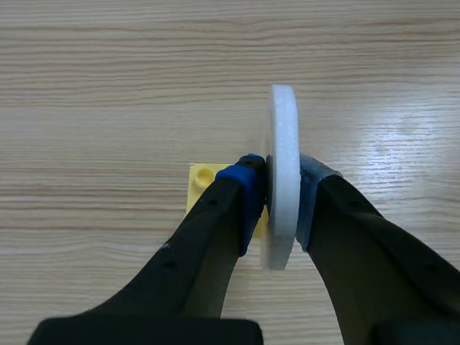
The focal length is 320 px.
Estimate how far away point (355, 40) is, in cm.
24.4
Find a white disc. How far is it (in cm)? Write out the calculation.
Position in the image: (283, 122)
Edges: (279, 268), (283, 86)
Span in the image = sqrt((283 - 279)^2 + (268 - 86)^2) = 182 px
Real span ≈ 7.6 cm
Distance from the camera = focal length * real span / span in the image = 320 * 7.6 / 182 = 13.4 cm
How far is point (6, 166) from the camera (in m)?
0.221
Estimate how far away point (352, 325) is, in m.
0.102
